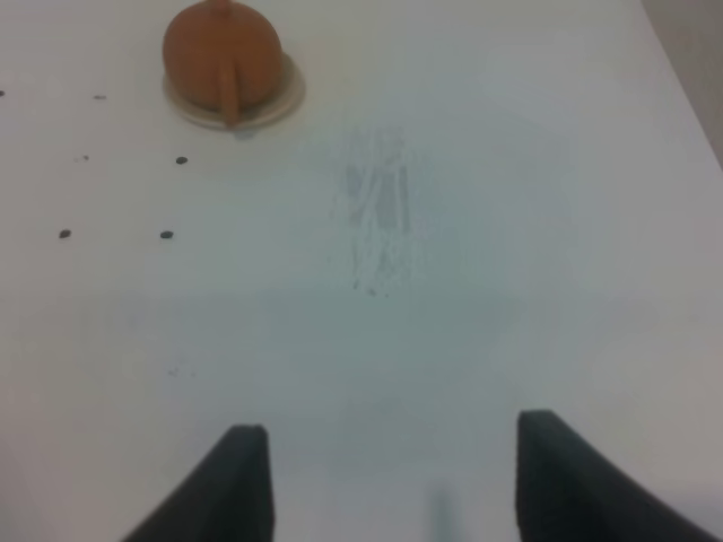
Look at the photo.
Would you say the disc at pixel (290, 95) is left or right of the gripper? To bring the tool in line with the disc at pixel (290, 95), nudge it left.
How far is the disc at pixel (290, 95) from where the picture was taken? From the lens, the disc at pixel (290, 95) is about 0.531 meters away.
